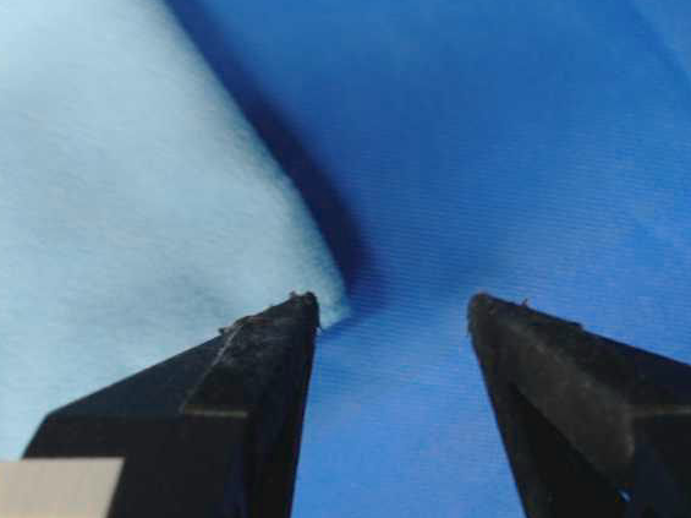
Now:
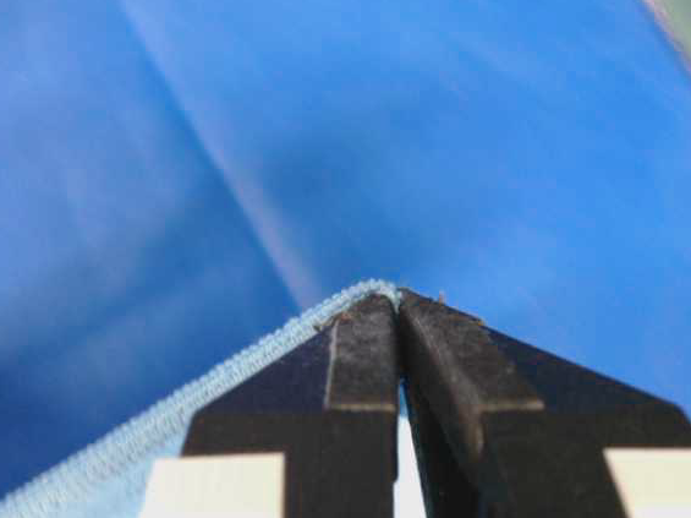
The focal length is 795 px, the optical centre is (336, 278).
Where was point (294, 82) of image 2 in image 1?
out of view
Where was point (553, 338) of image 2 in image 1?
out of view
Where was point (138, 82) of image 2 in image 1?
out of view
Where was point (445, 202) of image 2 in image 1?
out of view
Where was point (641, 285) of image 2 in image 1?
out of view
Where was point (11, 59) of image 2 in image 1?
out of view
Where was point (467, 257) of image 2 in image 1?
out of view
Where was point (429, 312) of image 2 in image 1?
on the gripper
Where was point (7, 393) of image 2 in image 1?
out of view
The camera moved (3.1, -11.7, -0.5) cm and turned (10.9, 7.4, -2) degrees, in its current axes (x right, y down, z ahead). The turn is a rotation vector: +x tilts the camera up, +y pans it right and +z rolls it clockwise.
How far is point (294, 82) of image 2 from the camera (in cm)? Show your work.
Match in image 1: out of view, so can't triangulate
Depth ≈ 26.4 cm
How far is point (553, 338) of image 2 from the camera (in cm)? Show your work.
Match in image 1: out of view, so can't triangulate
Depth ≈ 26.1 cm
